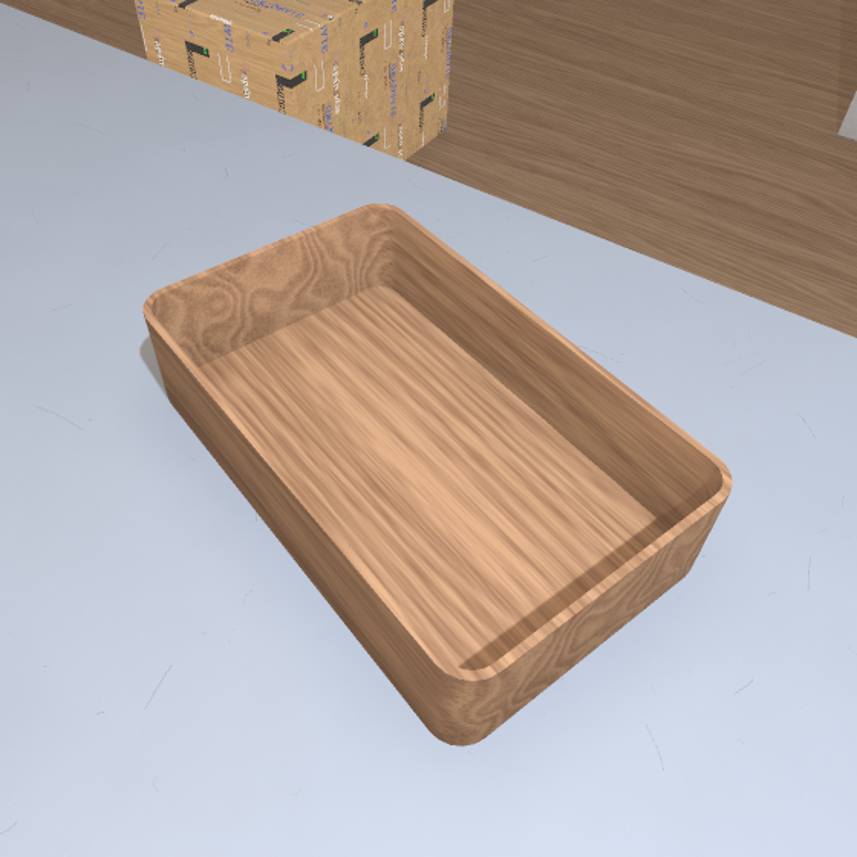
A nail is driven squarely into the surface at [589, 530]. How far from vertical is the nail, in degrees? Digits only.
0

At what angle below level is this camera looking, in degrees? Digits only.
49

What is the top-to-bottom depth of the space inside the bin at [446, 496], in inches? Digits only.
2.3

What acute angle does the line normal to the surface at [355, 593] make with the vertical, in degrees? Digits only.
90

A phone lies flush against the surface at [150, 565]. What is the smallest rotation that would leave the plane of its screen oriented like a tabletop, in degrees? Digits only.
0

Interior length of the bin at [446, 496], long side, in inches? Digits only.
10.0

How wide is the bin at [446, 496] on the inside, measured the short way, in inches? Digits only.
5.9

